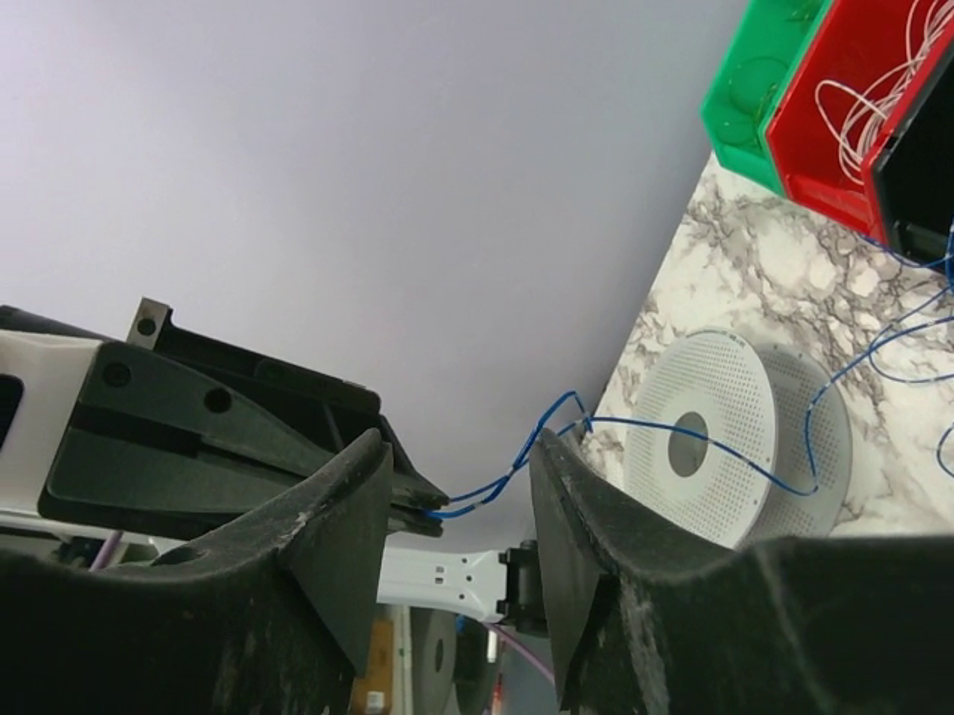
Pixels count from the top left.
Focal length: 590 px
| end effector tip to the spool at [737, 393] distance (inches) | 13.6 |
